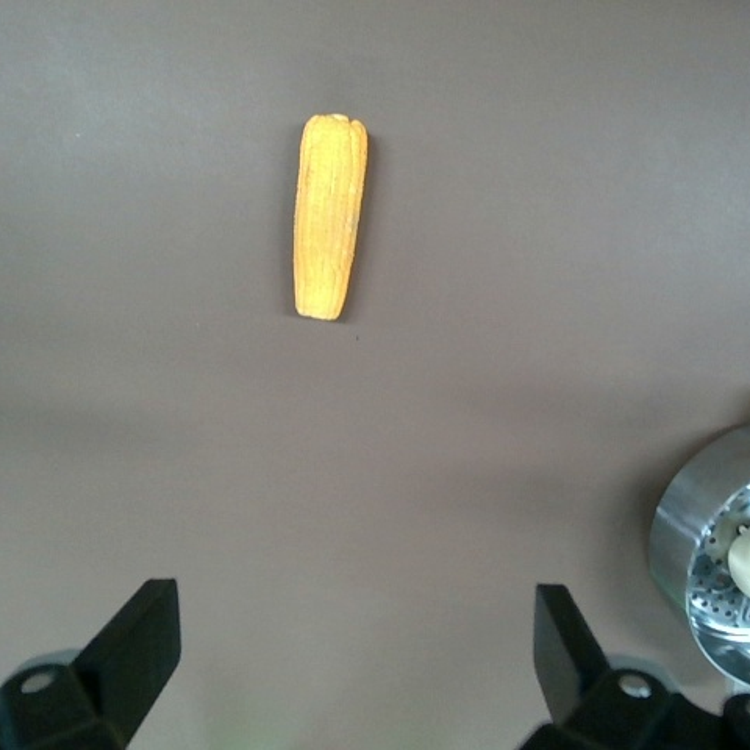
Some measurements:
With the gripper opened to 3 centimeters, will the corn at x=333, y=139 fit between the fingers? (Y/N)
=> N
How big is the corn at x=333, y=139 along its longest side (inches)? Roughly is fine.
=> Around 6 inches long.
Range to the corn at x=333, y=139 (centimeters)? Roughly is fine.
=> Close to 44 centimeters.
